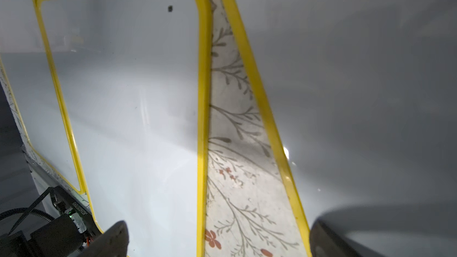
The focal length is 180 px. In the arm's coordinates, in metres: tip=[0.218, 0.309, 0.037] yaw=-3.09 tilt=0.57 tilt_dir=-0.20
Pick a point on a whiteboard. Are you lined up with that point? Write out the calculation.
Whiteboard: at (128, 72)
Going straight down, the gripper lands at: (247, 198)
Error right in the picture ~ -0.103 m
Error up in the picture ~ 0.070 m
Picture right, in the arm's axes = (cos(yaw), sin(yaw)) = (cos(-3.09), sin(-3.09)) = (-0.999, -0.052)
Picture up, in the arm's axes = (-sin(yaw), cos(yaw)) = (0.052, -0.999)
Move = error right * picture right + error up * picture up = -0.103 * (-0.999, -0.052) + 0.070 * (0.052, -0.999) = (0.107, -0.065) m
Target = tip + move = (0.218, 0.309) + (0.107, -0.065) = (0.325, 0.244) m
Distance to move = sqrt(0.107**2 + (-0.065)**2) = 0.125 m
Lined up (within 0.02 m)? 0.125 >= 0.02, so no
